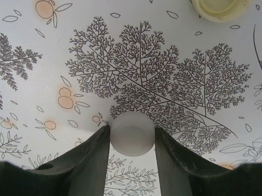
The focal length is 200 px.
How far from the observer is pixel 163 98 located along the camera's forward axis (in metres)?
0.14

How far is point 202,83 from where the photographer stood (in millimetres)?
133

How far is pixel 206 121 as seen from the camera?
14.5cm

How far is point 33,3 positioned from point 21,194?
112 mm

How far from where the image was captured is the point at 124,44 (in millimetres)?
124

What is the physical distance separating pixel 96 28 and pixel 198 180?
10.2 cm

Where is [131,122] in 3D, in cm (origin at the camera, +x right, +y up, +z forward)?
(0.1, -1.6, 13.3)

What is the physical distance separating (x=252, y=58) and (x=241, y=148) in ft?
0.23

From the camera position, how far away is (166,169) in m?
0.10

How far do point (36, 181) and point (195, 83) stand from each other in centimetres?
11.4

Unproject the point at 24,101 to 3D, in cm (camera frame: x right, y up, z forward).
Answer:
(-7.6, -0.3, 14.3)

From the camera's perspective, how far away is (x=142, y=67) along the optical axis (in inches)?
5.11

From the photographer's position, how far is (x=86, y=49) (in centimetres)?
12.6

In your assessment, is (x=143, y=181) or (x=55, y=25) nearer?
(x=55, y=25)

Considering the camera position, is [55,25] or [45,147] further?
[45,147]

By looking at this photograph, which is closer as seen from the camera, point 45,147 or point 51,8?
point 51,8

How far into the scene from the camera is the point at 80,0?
115 mm
